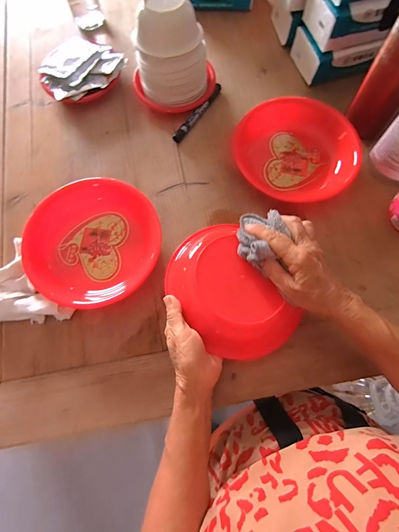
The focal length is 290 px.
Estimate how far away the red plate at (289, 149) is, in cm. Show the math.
Edges: (232, 149), (362, 149)
Real size parallel to the image plane ≈ 20.5 cm
Apparent size = 362 - 232 = 130 px
Distance = focal length * real size / apparent size = 290 * 20.5 / 130 = 45.7 cm
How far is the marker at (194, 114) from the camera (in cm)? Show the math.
Edges: (220, 85), (174, 141)
Real size parallel to the image plane ≈ 12.7 cm
Apparent size = sqrt((220 - 174)^2 + (141 - 85)^2) = 72 px
Distance = focal length * real size / apparent size = 290 * 12.7 / 72 = 51.2 cm
